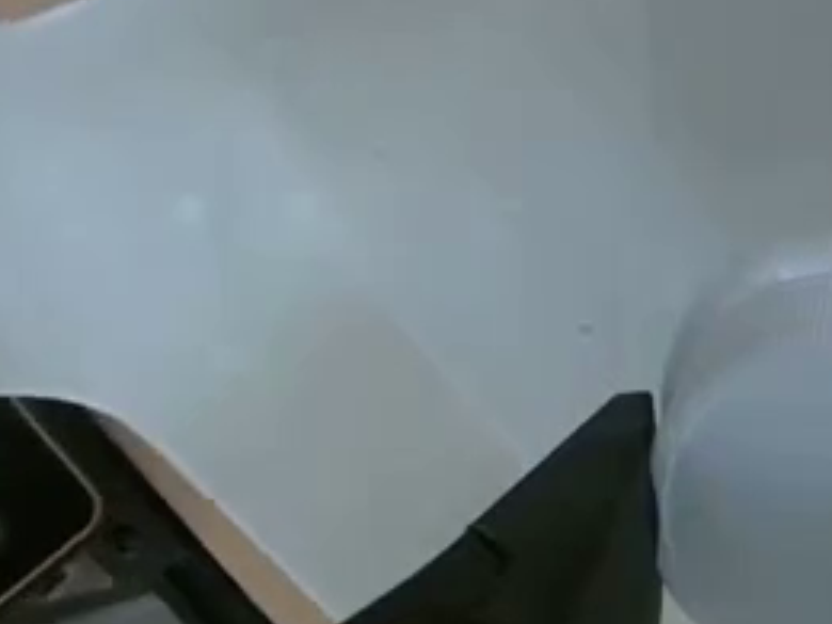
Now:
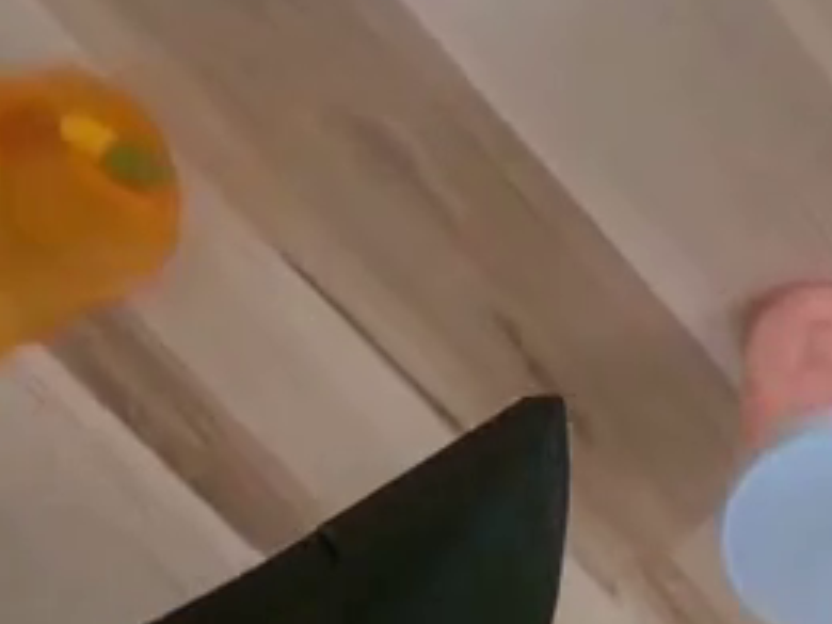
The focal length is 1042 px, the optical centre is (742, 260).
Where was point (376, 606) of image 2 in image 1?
on the gripper
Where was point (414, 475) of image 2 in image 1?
on the gripper
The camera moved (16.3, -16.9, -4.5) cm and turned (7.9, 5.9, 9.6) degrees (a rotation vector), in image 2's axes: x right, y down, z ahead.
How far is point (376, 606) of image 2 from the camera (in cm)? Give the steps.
In image 1: it moves with the camera, so can't triangulate
Depth: about 6.4 cm
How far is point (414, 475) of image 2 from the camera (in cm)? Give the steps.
In image 1: it moves with the camera, so can't triangulate
Depth: about 8.6 cm
